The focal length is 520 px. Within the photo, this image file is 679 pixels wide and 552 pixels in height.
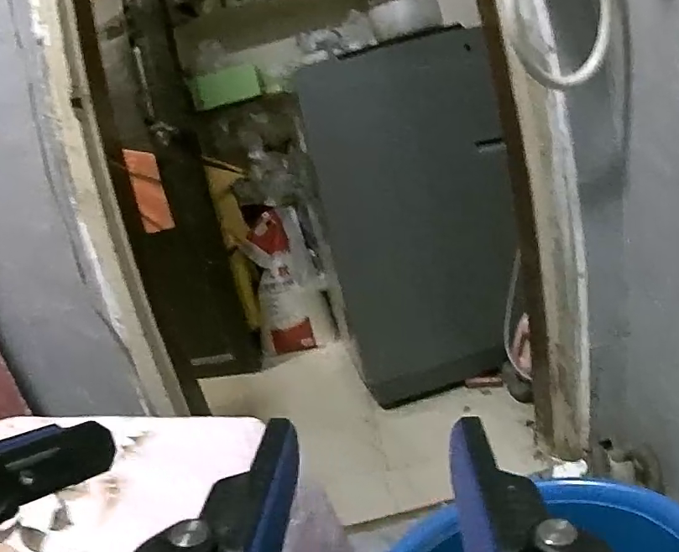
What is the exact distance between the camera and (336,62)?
103.5 cm

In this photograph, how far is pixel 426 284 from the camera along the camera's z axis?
119.1 cm

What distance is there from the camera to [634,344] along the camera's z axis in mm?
808

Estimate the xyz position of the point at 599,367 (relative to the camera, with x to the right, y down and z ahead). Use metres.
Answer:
(0.481, 0.166, 0.858)

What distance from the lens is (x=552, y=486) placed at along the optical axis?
0.368 metres

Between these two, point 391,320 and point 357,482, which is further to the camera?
point 391,320

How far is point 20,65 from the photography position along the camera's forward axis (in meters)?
0.650

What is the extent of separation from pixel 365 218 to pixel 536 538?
1.073 metres

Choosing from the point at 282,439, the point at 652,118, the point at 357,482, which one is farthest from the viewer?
the point at 357,482

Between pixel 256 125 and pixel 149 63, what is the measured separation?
48.1cm

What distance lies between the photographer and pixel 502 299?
1.218 m

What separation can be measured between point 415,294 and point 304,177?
21.46 inches

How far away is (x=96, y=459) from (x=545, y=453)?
3.323 ft

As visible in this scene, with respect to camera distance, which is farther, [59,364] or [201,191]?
[201,191]

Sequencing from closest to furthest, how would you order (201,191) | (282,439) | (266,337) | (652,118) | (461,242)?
(282,439), (652,118), (461,242), (201,191), (266,337)

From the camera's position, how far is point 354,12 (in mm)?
1876

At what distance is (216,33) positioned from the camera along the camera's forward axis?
72.52 inches

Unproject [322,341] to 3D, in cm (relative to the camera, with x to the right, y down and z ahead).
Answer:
(-5.8, 22.1, 175.3)

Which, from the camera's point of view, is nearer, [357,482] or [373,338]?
[357,482]

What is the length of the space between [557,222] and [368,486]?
2.186 feet

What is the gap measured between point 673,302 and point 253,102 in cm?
156.4

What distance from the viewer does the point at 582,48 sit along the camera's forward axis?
679 millimetres

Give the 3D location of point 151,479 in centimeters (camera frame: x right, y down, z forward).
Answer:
(-14.1, 14.8, 34.2)
